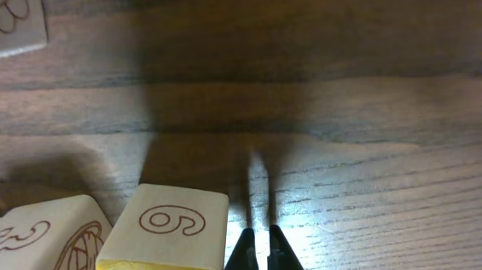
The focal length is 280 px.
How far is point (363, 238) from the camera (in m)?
0.104
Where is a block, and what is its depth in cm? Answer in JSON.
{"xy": [160, 258], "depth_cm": 6.9}
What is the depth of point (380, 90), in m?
0.077
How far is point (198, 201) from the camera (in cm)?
8.7
